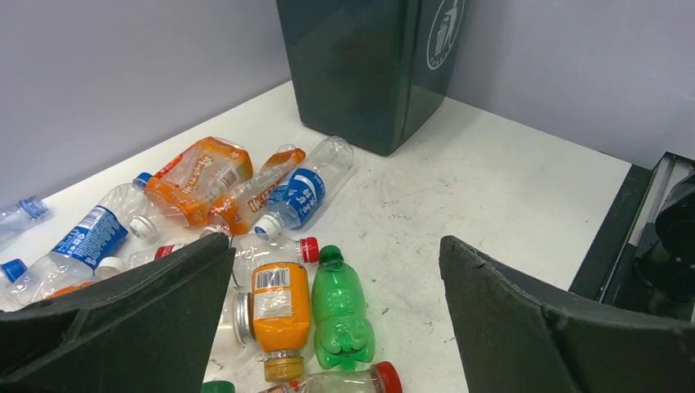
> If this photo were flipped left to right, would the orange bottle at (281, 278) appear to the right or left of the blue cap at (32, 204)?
Left.
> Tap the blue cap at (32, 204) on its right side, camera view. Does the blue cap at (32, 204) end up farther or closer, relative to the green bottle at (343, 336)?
Farther.
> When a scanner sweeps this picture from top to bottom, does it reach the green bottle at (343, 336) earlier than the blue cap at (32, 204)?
No.
